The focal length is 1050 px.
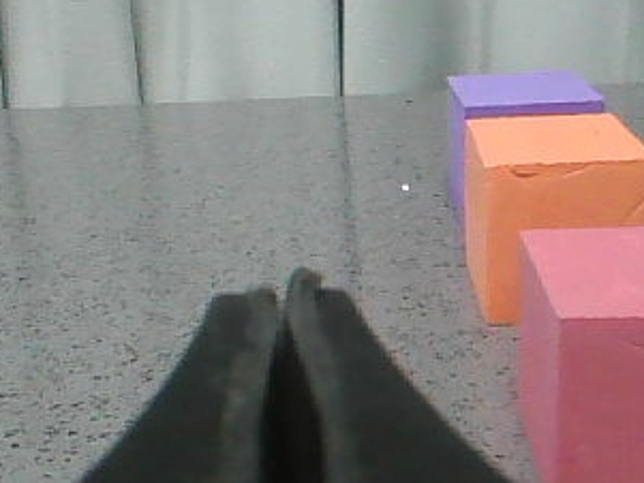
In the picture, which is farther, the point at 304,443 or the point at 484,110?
the point at 484,110

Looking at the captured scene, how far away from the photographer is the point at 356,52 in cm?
71.6

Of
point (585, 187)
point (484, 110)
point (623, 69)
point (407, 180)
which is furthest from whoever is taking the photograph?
point (623, 69)

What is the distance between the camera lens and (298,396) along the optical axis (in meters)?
0.10

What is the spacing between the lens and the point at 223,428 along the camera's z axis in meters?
0.09

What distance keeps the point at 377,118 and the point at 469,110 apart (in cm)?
21.5

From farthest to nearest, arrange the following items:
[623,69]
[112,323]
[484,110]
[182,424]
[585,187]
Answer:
1. [623,69]
2. [484,110]
3. [112,323]
4. [585,187]
5. [182,424]

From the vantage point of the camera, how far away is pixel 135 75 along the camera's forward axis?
2.388ft

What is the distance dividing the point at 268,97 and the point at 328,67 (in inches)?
1.90

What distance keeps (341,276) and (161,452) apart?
36.3 centimetres

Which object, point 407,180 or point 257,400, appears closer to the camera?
point 257,400

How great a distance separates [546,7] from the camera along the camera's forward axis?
2.326 feet

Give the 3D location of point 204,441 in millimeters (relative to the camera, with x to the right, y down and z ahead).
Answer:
(-9, 16, 85)

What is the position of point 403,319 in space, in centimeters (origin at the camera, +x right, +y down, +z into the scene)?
(3.1, 2.9, 40.5)

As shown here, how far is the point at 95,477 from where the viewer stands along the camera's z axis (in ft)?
0.26

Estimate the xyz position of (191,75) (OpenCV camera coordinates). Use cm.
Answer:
(-9.2, -11.7, 73.1)

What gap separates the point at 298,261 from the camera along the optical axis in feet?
1.52

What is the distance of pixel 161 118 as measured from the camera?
700 mm

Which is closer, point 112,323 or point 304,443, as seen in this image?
point 304,443

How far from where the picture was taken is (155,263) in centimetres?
46.7

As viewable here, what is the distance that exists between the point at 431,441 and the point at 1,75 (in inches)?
27.56

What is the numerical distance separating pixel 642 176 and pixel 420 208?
0.15 m

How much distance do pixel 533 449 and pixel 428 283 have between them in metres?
0.13
